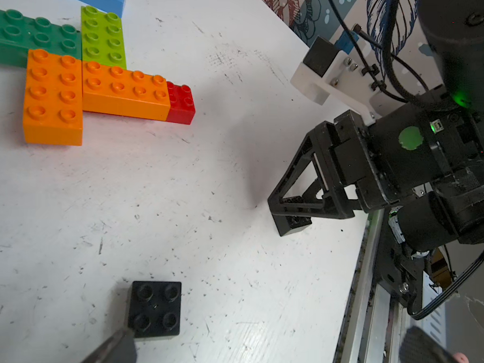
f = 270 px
Prompt: If the robot picked up the dark green brick at x=0, y=33, would it need to carry it left or right to reach the black square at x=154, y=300?
[A] right
[B] left
Response: [A] right

Prompt: To put the black square where the orange brick at x=54, y=74 is, should it go right or left in the photo?
[A] right
[B] left
Response: [B] left

Prompt: Does the black square come in narrower than 2 in?
[A] No
[B] Yes
Response: [B] Yes

Prompt: The dark green brick at x=0, y=33 is the goal: which vertical direction on screen gets the black square there?
[A] down
[B] up
Response: [B] up

Prompt: If the robot picked up the black square and carried it over to the orange brick at x=54, y=74, would it move up or down in the image?
[A] down
[B] up
Response: [B] up

